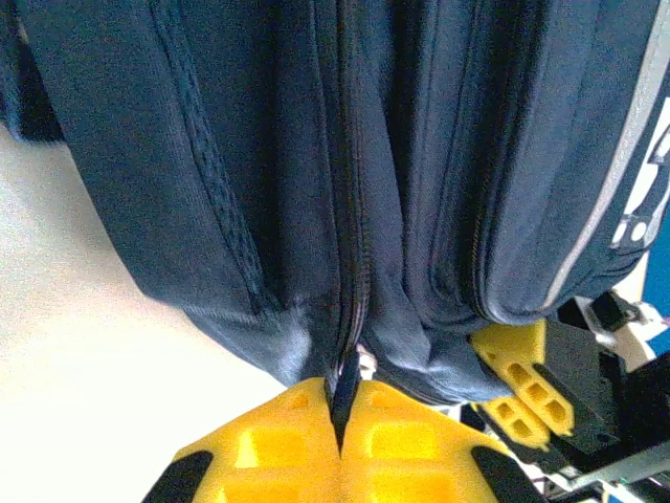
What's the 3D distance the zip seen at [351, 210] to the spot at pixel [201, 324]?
6.6 cm
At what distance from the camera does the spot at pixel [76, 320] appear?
11.6 cm
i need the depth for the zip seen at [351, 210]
10.8 cm
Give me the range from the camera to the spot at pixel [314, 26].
9.3 cm
